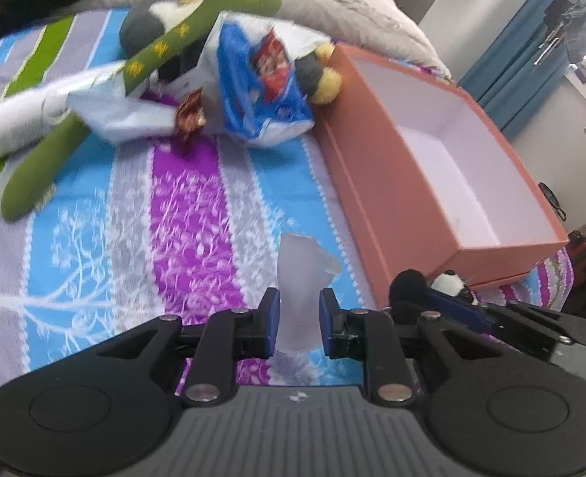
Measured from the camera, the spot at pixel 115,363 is 6.6 centimetres away.
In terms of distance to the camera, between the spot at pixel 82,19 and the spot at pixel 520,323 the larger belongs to the spot at pixel 82,19.
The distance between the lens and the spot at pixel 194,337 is 9.3 centimetres.
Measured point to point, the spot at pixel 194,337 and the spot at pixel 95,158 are 28.3 centimetres apart.
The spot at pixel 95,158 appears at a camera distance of 28.6 centimetres.
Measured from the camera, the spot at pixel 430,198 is 26.1 centimetres away.
